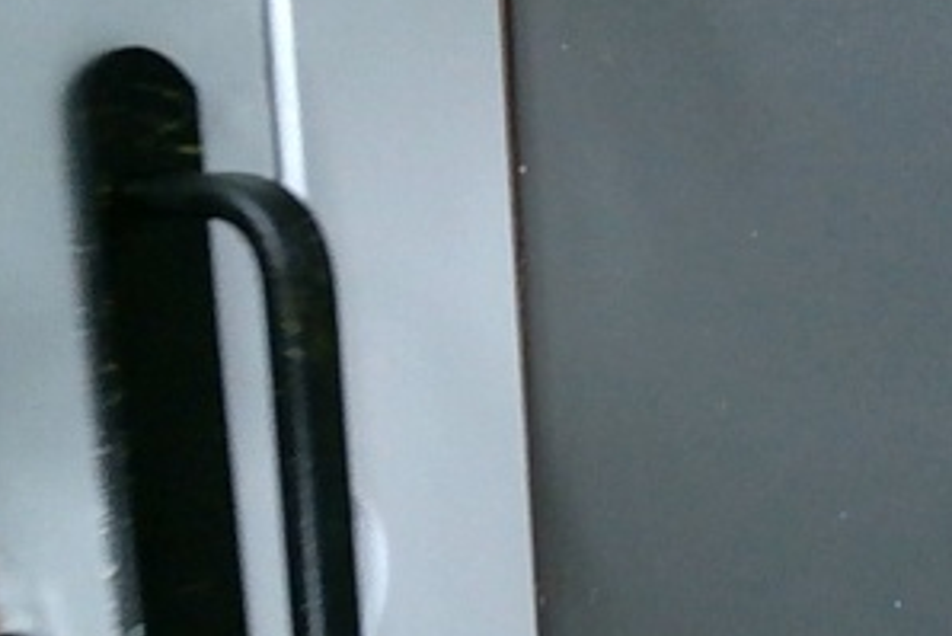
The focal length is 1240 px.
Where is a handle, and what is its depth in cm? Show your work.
Position in the image: (154, 206)
Opposite edges: (136, 589), (352, 567)
Span in pixels = √((352 - 136)² + (589 - 567)²) = 217 px
Physical span ≈ 3.6 cm
Depth = focal length × physical span / span in pixels = 1240 × 3.6 / 217 = 20.6 cm
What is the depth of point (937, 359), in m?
0.329
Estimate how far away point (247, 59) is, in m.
0.232
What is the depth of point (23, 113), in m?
0.182
